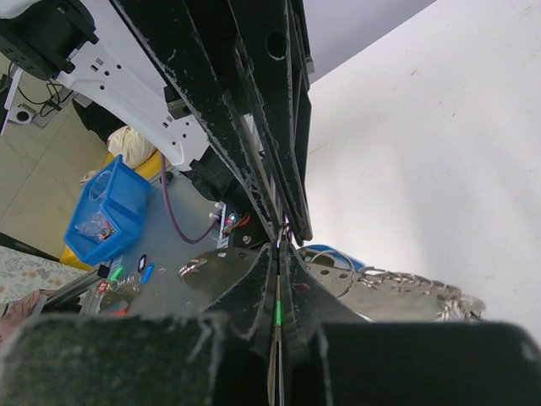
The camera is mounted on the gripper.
more remote of the blue bin at (x=105, y=211) and the spot at pixel (x=252, y=246): The blue bin at (x=105, y=211).
the spot at pixel (x=481, y=83) vs the spot at pixel (x=444, y=228) depth delta: 3.1 inches.
the spot at pixel (x=95, y=334) distance from viewpoint: 1.3 inches.
the spot at pixel (x=501, y=202) camera range: 14.1 inches.
the spot at pixel (x=50, y=157) observed depth: 107.5 inches.
real distance the spot at pixel (x=435, y=24) to the blue bin at (x=105, y=211): 29.6 inches.
